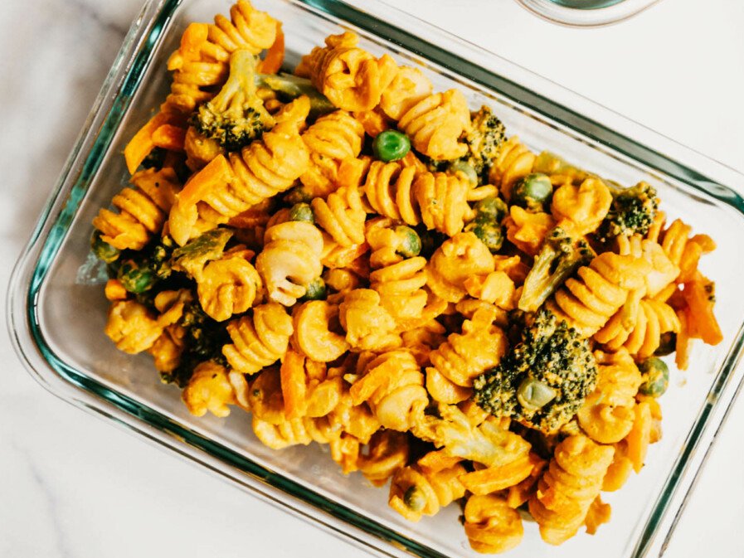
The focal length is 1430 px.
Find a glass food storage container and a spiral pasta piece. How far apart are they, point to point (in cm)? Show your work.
Glass food storage container: pixel (309, 468), depth ≈ 42.1 cm
Spiral pasta piece: pixel (245, 176), depth ≈ 37.5 cm
Gap across the image ≈ 8.8 cm
Depth gap = 42.1 − 37.5 = 4.6 cm
Total distance = √(gap across the image² + depth gap²) = √(8.8² + 4.6²) = 9.9 cm
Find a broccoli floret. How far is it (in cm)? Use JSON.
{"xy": [540, 375], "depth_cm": 37.6}
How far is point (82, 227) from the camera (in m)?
0.424
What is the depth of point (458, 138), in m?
0.392
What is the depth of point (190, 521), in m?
0.459
